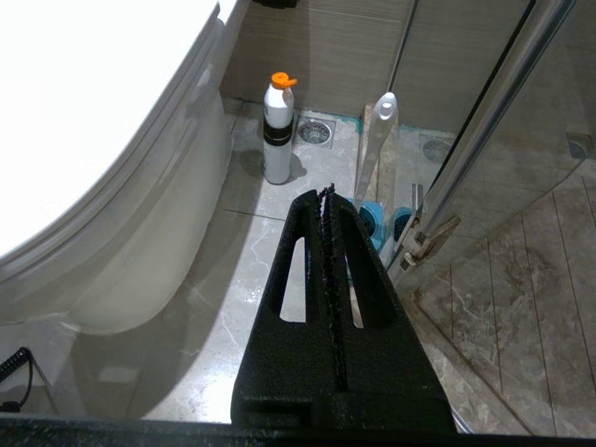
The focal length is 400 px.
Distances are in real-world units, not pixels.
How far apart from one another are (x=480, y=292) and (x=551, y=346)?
146mm

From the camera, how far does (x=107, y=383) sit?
659mm

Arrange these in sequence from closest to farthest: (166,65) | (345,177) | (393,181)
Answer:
(166,65) → (393,181) → (345,177)

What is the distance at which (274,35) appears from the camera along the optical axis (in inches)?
35.74

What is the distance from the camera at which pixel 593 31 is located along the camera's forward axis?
0.296m

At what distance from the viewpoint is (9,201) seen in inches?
13.68

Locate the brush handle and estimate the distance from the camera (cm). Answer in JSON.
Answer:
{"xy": [375, 142], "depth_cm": 49.4}

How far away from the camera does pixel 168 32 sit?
1.644 ft

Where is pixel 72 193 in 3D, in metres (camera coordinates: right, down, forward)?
(-0.208, -0.027, 0.356)

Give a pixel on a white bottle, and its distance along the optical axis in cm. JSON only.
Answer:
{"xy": [278, 134], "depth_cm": 77.9}

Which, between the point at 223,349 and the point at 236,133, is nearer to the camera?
the point at 223,349

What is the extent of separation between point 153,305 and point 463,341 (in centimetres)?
55.8

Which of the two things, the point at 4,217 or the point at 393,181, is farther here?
the point at 393,181

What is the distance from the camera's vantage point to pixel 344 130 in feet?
3.399

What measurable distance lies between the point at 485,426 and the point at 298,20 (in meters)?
0.841

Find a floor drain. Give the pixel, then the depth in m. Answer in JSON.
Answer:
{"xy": [315, 131], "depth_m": 1.022}

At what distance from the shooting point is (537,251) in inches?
33.47

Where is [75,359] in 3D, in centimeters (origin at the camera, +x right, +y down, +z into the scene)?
(-39.3, 23.8, 67.7)

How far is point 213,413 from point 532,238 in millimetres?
726

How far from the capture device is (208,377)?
26.71 inches
